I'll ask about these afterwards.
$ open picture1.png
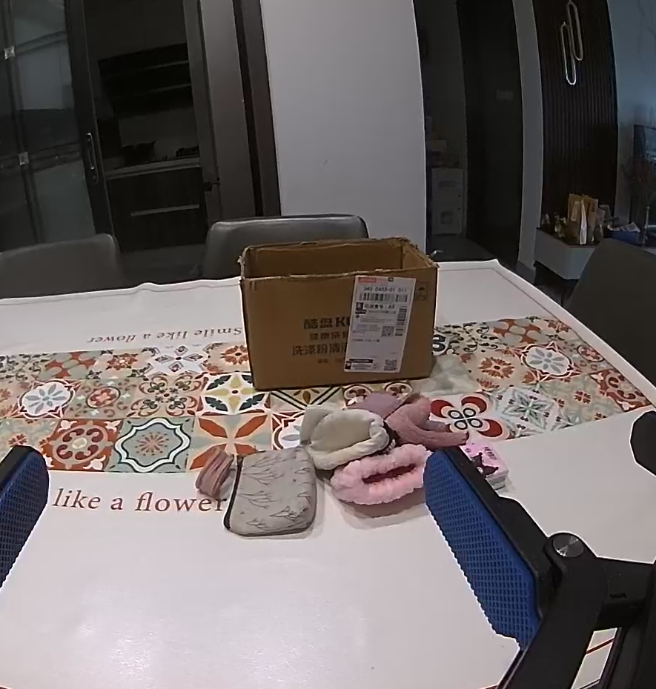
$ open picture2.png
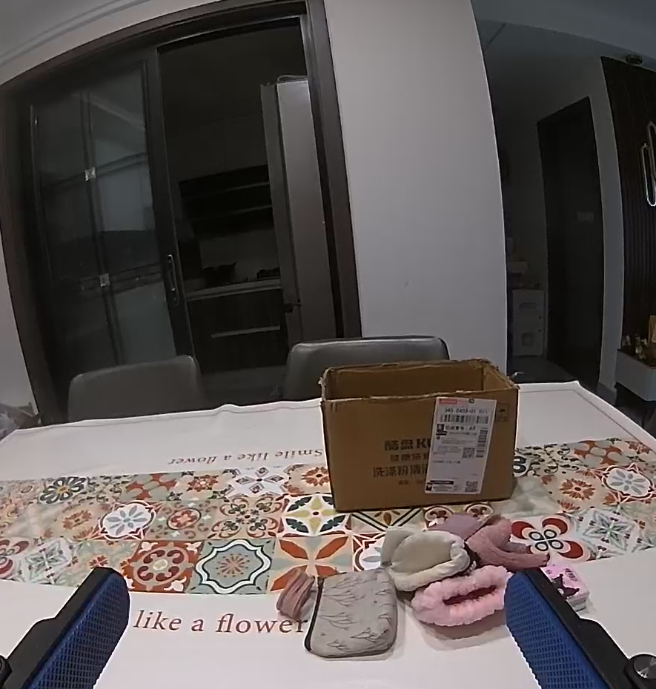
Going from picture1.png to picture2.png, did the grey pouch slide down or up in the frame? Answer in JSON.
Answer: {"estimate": "down"}
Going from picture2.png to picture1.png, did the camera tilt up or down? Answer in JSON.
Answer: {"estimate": "down"}
